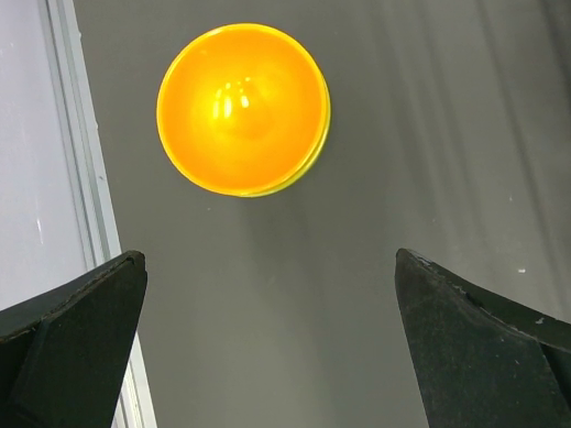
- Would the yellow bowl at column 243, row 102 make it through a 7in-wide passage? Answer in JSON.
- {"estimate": true}
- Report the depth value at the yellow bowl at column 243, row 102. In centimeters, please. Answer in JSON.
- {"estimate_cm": 30.3}
